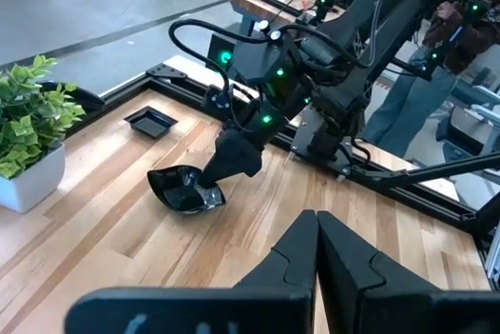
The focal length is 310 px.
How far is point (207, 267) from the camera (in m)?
0.373
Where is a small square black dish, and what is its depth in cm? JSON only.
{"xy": [149, 122], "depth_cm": 52.1}
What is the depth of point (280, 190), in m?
0.526
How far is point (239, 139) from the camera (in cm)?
37.6
